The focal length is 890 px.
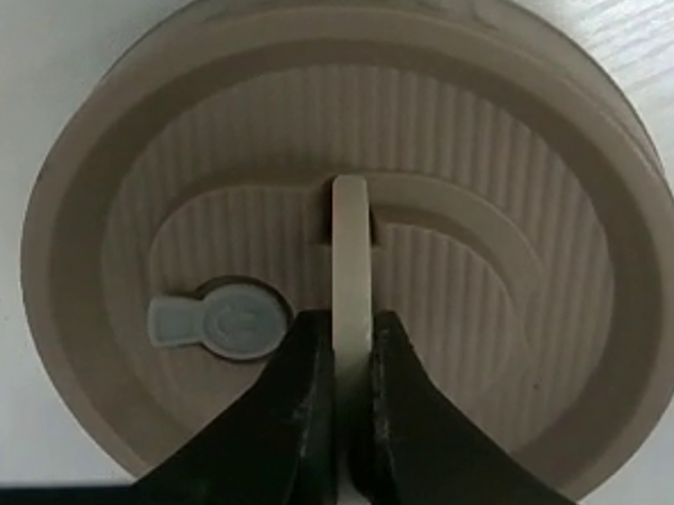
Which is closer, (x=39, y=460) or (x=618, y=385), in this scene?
(x=618, y=385)

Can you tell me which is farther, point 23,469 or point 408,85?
point 23,469

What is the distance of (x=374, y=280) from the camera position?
14.4cm

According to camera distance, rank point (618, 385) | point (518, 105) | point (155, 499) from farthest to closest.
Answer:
point (618, 385) → point (518, 105) → point (155, 499)

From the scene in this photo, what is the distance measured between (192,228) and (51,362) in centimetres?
3.9

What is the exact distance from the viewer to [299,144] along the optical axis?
0.452 feet

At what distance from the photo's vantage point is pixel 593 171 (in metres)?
0.131

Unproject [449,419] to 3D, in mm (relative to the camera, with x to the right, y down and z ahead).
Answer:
(12, 18, 99)

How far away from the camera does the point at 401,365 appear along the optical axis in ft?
0.385

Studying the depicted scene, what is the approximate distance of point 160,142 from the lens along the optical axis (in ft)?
0.468

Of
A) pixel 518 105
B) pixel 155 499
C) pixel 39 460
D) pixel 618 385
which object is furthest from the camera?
pixel 39 460

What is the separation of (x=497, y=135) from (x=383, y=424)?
5.3 cm

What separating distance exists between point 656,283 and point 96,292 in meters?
0.094

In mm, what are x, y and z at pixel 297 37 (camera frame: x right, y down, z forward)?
(-6, -31, 127)

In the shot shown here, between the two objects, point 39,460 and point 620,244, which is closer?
point 620,244

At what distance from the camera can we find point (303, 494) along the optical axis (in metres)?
0.077

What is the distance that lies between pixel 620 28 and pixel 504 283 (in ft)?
0.197

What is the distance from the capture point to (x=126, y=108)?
0.137 m

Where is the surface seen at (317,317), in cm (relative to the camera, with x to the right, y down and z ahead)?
(-0.3, 1.0, 14.1)

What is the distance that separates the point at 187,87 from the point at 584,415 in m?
0.086

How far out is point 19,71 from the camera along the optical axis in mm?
170

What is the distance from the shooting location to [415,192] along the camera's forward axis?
0.138 m

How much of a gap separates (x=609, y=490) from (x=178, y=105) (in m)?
0.155
